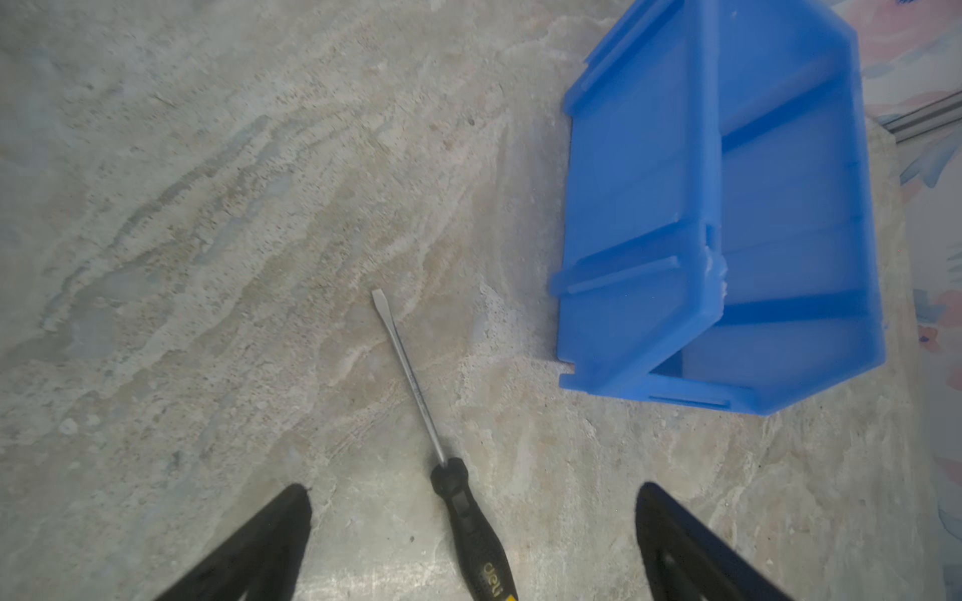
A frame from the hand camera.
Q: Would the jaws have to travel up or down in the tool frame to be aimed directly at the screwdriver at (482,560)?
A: down
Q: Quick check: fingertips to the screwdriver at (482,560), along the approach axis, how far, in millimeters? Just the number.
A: 39
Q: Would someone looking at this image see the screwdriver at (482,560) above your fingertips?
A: no
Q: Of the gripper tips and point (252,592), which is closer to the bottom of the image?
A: point (252,592)
